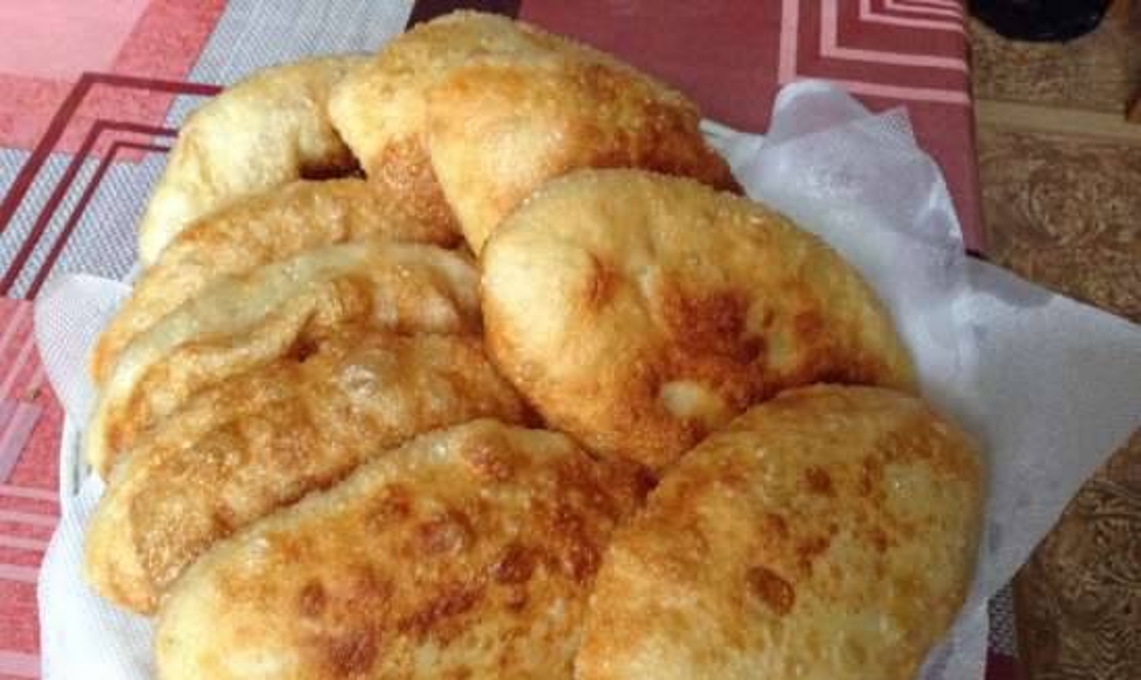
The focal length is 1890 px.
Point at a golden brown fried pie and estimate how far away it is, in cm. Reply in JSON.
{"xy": [279, 446], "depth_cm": 55.5}
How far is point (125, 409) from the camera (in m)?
0.59
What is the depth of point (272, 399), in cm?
56.1
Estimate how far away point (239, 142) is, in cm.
66.5
